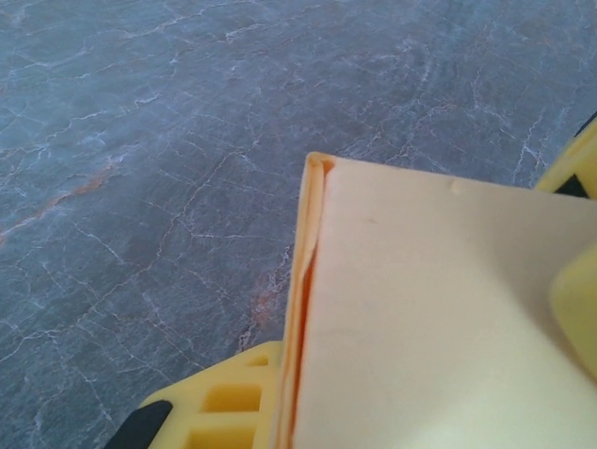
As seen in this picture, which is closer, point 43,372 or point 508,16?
point 43,372

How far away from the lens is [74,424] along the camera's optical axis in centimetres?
11.4

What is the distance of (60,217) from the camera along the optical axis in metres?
0.157

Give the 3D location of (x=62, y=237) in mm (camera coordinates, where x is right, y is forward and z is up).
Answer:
(-98, 151, -5)

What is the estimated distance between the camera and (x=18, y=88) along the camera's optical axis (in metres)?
0.201

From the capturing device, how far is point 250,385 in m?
0.070

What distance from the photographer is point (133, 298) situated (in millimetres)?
140

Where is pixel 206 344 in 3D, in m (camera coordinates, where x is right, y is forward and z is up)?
(-0.033, 0.134, -0.044)

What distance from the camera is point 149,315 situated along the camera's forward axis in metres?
0.137

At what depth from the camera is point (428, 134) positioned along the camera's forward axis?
22.9 centimetres

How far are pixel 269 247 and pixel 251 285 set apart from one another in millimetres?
20

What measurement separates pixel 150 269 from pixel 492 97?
0.841 feet

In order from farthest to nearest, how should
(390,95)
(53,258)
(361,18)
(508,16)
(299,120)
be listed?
(508,16), (361,18), (390,95), (299,120), (53,258)

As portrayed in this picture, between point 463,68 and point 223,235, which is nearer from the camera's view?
point 223,235

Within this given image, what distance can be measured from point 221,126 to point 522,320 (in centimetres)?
18.8

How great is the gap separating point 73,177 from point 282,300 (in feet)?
0.372

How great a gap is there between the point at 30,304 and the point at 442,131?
230 mm

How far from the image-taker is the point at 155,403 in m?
0.062

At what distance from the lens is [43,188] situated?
0.539 feet

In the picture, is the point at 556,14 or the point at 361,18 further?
the point at 556,14

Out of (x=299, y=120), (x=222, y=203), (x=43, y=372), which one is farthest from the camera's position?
(x=299, y=120)

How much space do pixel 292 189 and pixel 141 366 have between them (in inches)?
4.03

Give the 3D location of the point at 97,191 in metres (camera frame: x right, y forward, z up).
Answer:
(-0.092, 0.167, 0.015)
